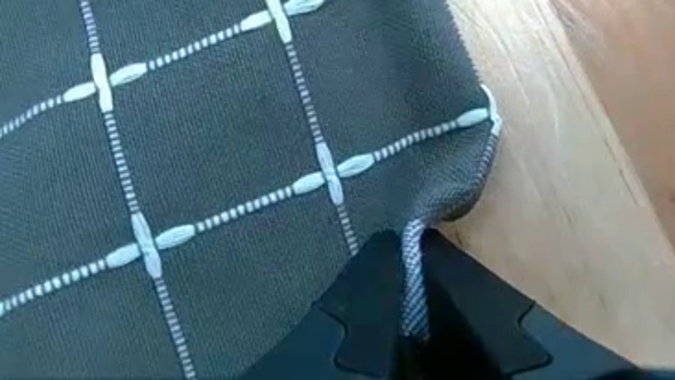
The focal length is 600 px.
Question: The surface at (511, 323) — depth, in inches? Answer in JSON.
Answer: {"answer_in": 2.7}

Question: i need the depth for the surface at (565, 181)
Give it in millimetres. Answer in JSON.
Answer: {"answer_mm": 120}

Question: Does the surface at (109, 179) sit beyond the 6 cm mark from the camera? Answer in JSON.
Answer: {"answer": true}

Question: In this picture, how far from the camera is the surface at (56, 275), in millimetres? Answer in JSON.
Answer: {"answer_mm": 118}

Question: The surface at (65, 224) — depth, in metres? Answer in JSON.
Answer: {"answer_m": 0.119}

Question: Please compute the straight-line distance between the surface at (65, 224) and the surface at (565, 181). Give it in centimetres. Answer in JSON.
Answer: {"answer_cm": 10.0}

